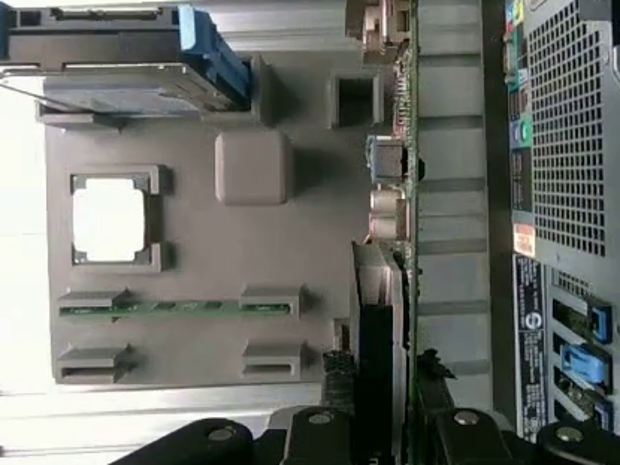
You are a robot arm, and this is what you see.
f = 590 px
Q: How far away does the surface at (30, 254) sit from the point where this was shot?
A: 39.2 cm or so.
Q: What is the depth value of the spot located at (387, 262)?
A: I'd estimate 14.7 cm.
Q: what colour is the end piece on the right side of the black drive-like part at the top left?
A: light blue
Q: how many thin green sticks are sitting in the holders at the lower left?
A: there is one.
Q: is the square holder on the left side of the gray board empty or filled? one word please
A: filled
Q: Which is at less depth: the surface at (608, 165) or the surface at (483, 123)?
A: The surface at (608, 165) is the nearer one.
